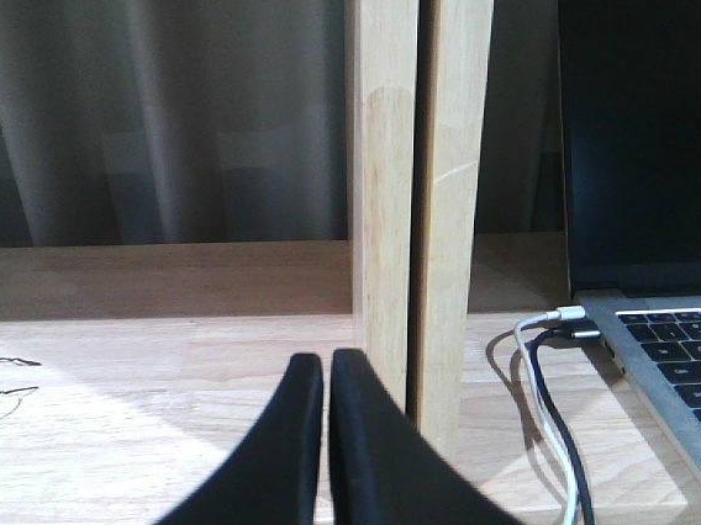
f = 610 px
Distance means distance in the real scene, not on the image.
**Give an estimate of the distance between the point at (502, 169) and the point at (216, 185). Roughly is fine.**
Estimated: 28 cm.

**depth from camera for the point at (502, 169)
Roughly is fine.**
The point at (502, 169) sits about 58 cm away.

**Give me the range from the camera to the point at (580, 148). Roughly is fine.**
44 cm from the camera.

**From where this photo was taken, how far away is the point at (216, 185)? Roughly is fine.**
Roughly 59 cm.

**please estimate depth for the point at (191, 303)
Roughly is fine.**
Looks like 45 cm.

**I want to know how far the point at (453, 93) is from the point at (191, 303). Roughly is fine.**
Approximately 31 cm.

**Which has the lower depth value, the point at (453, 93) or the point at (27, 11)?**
Should be the point at (453, 93).

